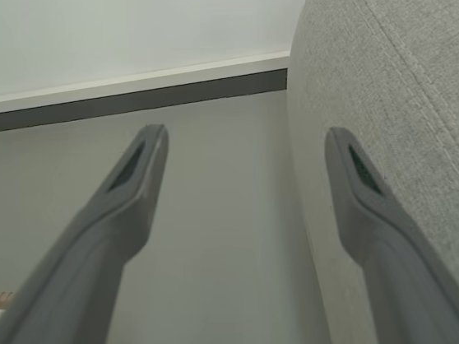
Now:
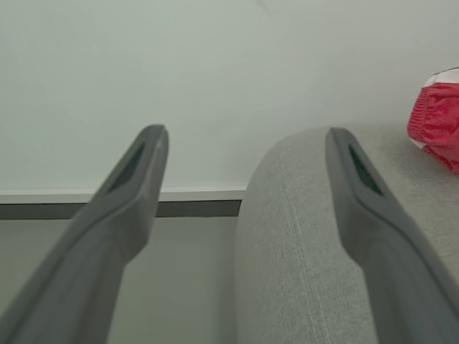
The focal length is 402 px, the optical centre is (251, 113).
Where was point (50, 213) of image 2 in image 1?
[62, 115]
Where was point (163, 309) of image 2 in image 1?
[207, 206]
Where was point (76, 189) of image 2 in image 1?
[82, 83]
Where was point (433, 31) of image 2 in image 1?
out of view
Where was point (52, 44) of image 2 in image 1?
out of view
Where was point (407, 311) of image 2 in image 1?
on the gripper
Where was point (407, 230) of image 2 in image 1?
on the gripper
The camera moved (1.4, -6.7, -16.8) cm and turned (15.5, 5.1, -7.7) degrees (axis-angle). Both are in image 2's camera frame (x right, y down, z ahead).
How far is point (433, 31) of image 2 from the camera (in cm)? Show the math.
Same point in image 1: out of view, so can't triangulate
Estimated depth ≈ 67.9 cm
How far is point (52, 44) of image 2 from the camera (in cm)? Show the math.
Same point in image 1: out of view, so can't triangulate
Estimated depth ≈ 64.5 cm
